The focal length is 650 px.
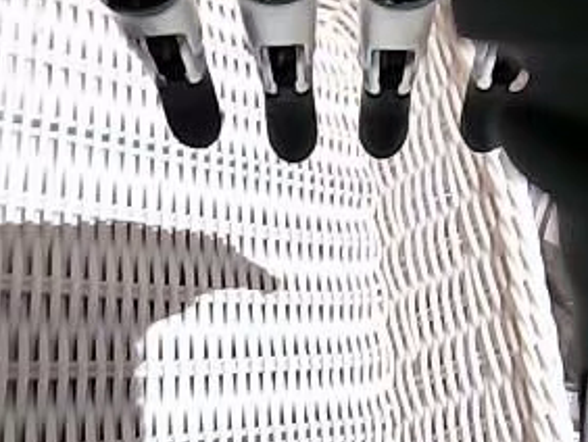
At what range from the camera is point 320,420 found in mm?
250

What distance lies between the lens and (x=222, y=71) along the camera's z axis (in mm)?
292

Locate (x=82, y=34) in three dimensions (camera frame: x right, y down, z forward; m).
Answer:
(-0.078, -0.068, 0.260)

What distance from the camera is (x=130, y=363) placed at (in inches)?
8.53

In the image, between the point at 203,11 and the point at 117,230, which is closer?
the point at 117,230

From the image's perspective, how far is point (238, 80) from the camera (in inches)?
11.57

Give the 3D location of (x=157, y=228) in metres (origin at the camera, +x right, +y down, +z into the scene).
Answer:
(-0.050, 0.003, 0.244)

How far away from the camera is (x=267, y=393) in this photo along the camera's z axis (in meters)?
0.242

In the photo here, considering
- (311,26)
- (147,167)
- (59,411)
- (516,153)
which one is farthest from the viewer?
(147,167)

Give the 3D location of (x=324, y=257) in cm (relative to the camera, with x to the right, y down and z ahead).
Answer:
(1.3, 1.6, 28.3)

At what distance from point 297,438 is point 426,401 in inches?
2.46

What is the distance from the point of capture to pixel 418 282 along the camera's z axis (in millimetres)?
289

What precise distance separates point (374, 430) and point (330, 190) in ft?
0.356

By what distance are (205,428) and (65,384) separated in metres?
0.050

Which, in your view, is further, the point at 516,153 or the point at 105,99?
the point at 105,99

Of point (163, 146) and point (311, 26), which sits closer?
point (311, 26)

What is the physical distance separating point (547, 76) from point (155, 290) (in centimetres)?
19.0

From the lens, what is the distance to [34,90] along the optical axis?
0.782ft

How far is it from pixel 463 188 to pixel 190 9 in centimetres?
18.2

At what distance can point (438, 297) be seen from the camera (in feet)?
0.923

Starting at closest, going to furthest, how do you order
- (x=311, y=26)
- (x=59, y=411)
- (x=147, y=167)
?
1. (x=311, y=26)
2. (x=59, y=411)
3. (x=147, y=167)

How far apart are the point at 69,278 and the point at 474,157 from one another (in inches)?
6.78

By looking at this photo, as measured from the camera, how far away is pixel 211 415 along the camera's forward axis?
225 millimetres
